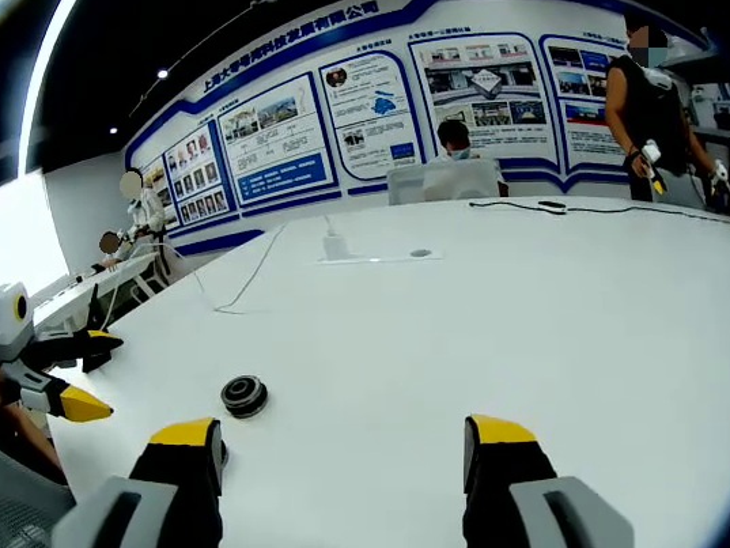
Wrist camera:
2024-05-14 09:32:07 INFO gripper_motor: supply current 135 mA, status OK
<question>Give the depth of the point near (x=244, y=393) relative to the camera.</question>
<answer>roughly 8.7 inches</answer>
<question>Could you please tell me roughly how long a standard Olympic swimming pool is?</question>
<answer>A standard Olympic swimming pool is 50 metres long.</answer>
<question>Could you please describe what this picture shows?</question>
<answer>A large white table with a small dark round object on it is seen between yellow-tipped gripper fingers, with people and blue-and-white wall posters in the background.</answer>
<question>Would pixel (x=161, y=306) be more than 10 inches from the camera in this shot?</question>
<answer>yes</answer>
<question>Tell me the distance from the camera to pixel (x=375, y=422).</question>
<answer>roughly 7.8 inches</answer>
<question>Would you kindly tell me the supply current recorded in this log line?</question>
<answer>135 mA</answer>
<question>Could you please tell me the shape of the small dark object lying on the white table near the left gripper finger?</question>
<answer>It is round, like a short cylinder.</answer>
<question>What's the distance from my viewpoint to pixel (x=352, y=117)?</question>
<answer>roughly 80.7 inches</answer>
